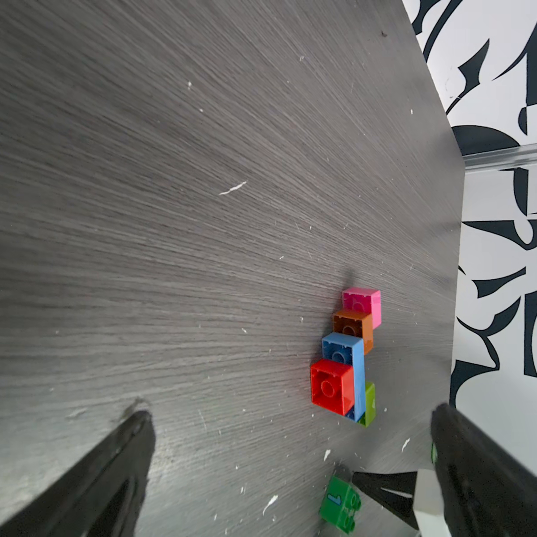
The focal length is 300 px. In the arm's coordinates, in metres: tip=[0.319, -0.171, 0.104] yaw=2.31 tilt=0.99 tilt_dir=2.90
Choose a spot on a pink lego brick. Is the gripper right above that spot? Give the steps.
Pink lego brick: at (360, 299)
Where the gripper would land: (152, 368)
Offset right in the image ≈ 0.187 m
Offset up in the image ≈ 0.018 m
Image right, in the arm's axes = (cos(yaw), sin(yaw)) = (cos(2.31), sin(2.31)) = (-0.674, 0.739)
Image up, in the arm's axes = (-sin(yaw), cos(yaw)) = (-0.739, -0.674)
Move = offset right * image right + offset up * image up = 0.187 * (-0.674, 0.739) + 0.018 * (-0.739, -0.674) = (-0.139, 0.126) m
Goal = tip + move = (0.319, -0.171) + (-0.139, 0.126) = (0.180, -0.045) m
Distance to move = sqrt((-0.139)^2 + 0.126^2) = 0.188 m
Lined up (within 0.02 m)? 0.188 >= 0.02, so no
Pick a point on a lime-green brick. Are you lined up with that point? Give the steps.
Lime-green brick: at (369, 415)
Where the gripper would land: (152, 368)
Offset right in the image ≈ 0.190 m
Offset up in the image ≈ -0.083 m
Image right, in the arm's axes = (cos(yaw), sin(yaw)) = (cos(2.31), sin(2.31)) = (-0.674, 0.739)
Image up, in the arm's axes = (-sin(yaw), cos(yaw)) = (-0.739, -0.674)
Move = offset right * image right + offset up * image up = 0.190 * (-0.674, 0.739) + (-0.083) * (-0.739, -0.674) = (-0.067, 0.196) m
Goal = tip + move = (0.319, -0.171) + (-0.067, 0.196) = (0.252, 0.025) m
Distance to move = sqrt((-0.067)^2 + 0.196^2) = 0.207 m
Lined up (within 0.02 m)? 0.207 >= 0.02, so no
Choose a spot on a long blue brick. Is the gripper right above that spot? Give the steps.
Long blue brick: at (343, 347)
Where the gripper would land: (152, 368)
Offset right in the image ≈ 0.159 m
Offset up in the image ≈ -0.020 m, after correcting for the viewing angle (in raw pixels, the point is above the landing spot)
Image right, in the arm's axes = (cos(yaw), sin(yaw)) = (cos(2.31), sin(2.31)) = (-0.674, 0.739)
Image up, in the arm's axes = (-sin(yaw), cos(yaw)) = (-0.739, -0.674)
Move = offset right * image right + offset up * image up = 0.159 * (-0.674, 0.739) + (-0.020) * (-0.739, -0.674) = (-0.092, 0.131) m
Goal = tip + move = (0.319, -0.171) + (-0.092, 0.131) = (0.227, -0.040) m
Distance to move = sqrt((-0.092)^2 + 0.131^2) = 0.160 m
Lined up (within 0.02 m)? 0.160 >= 0.02, so no
